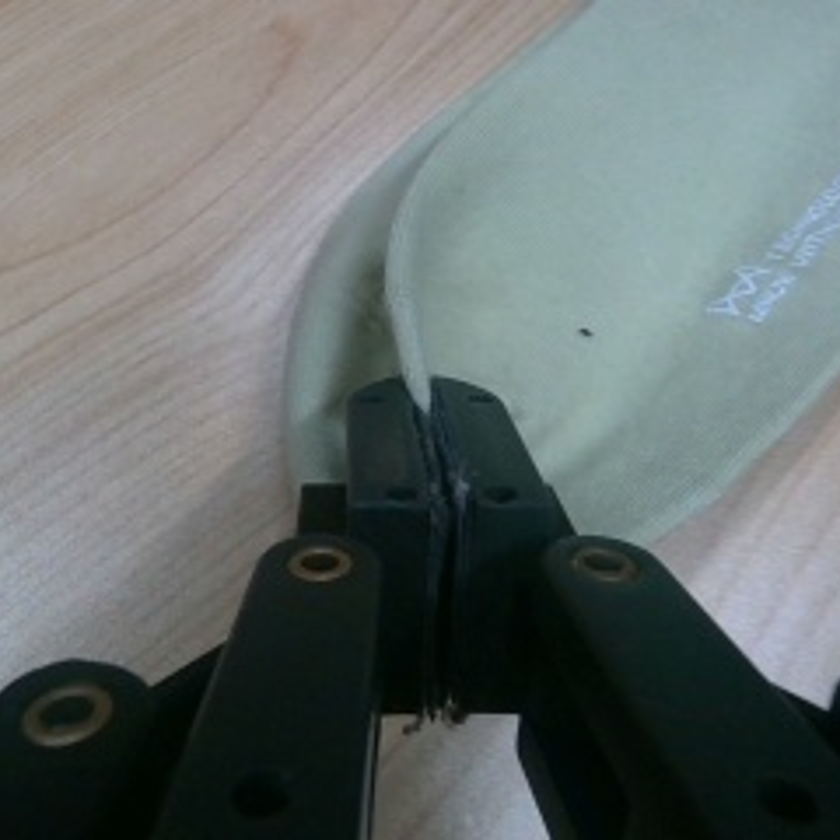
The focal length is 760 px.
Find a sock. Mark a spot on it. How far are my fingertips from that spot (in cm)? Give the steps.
Where the fingertips would meet: pixel (415, 464), depth: about 11.2 cm
Sock: pixel (659, 229), depth: about 12.4 cm
Forward = object depth - fingertip depth = 12.4 - 11.2 = 1.2 cm
Right of the fingertips: about 4.2 cm
Down from the fingertips: about -3.8 cm
Distance = sqrt(forward^2 + right^2 + down^2) = sqrt(1.2^2 + 4.2^2 + (-3.8)^2) = 5.8 cm
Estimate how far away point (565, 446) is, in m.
0.105
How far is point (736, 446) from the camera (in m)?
0.108
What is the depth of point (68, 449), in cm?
12.1
